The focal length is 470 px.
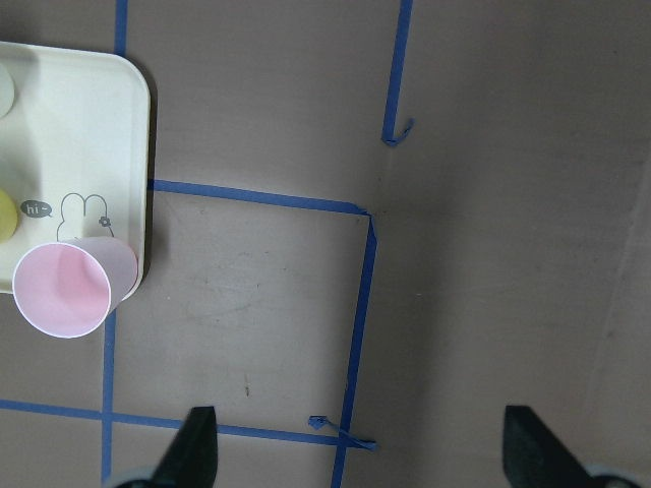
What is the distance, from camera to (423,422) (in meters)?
0.479

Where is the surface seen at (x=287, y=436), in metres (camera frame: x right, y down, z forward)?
(-0.041, 0.194, 0.481)

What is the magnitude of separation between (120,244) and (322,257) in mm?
183

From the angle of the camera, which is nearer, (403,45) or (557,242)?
(403,45)

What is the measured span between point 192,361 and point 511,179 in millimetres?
349

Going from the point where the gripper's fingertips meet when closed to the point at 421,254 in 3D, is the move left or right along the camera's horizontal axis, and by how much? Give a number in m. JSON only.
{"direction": "right", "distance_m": 0.076}

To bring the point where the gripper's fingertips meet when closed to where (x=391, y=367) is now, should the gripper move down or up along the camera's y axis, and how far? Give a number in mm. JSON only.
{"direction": "down", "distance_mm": 63}

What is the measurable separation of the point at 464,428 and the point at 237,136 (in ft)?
1.194

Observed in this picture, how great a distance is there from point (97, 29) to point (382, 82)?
250 millimetres

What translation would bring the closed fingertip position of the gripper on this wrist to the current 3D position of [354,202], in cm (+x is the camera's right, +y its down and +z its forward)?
(1.2, -9.7, 27.4)

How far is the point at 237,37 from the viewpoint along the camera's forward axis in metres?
0.405

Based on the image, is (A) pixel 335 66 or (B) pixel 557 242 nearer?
(A) pixel 335 66

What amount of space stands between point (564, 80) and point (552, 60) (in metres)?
0.020

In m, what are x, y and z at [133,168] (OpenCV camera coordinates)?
(-0.175, -0.070, 0.426)

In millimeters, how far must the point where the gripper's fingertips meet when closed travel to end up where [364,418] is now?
340

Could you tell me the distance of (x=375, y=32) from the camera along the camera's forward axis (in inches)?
15.94

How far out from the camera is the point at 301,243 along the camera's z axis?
1.450ft

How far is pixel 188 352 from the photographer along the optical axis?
0.464 m

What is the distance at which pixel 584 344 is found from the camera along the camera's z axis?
463 mm

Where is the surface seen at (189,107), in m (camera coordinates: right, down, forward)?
(-0.122, -0.123, 0.417)

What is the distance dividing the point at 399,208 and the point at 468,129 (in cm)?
9.3

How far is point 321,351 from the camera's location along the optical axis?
18.25 inches

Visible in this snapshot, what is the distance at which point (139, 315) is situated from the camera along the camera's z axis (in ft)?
1.498

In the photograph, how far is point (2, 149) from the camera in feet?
1.385

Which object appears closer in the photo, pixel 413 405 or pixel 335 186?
pixel 335 186
